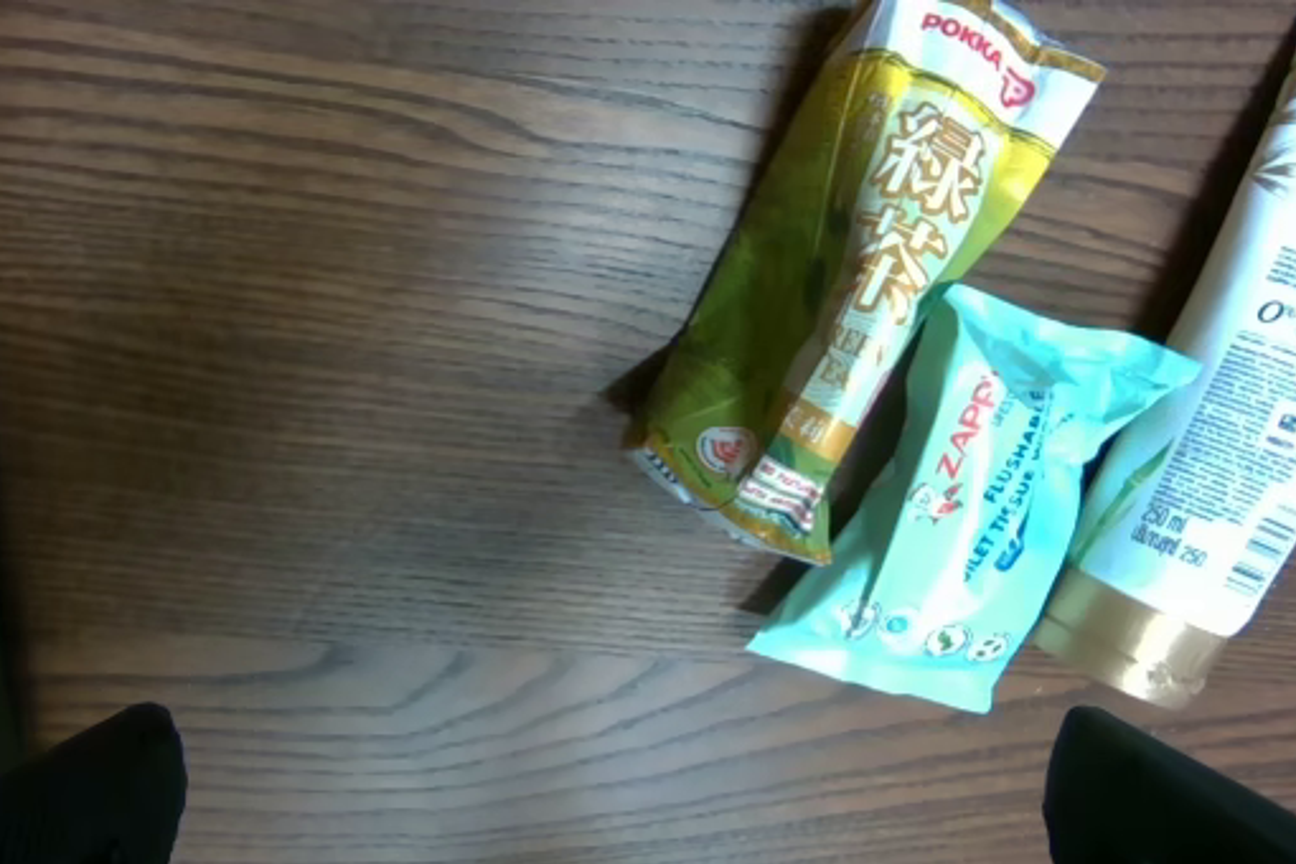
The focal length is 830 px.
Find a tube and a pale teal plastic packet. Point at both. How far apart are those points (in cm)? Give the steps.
Tube: pixel (1226, 461), depth ≈ 21.6 cm
Pale teal plastic packet: pixel (905, 621), depth ≈ 23.2 cm
Offset in the image plane ≈ 9.1 cm
Depth offset = 23.2 - 21.6 = 1.6 cm
Straight-line distance = sqrt(offset in the image plane^2 + depth offset^2) = sqrt(9.1^2 + 1.6^2) = 9.2 cm
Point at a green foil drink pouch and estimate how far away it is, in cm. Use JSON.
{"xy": [944, 102], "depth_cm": 17.2}
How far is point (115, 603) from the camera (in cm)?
23.8
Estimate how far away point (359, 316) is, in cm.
22.2
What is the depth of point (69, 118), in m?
0.201
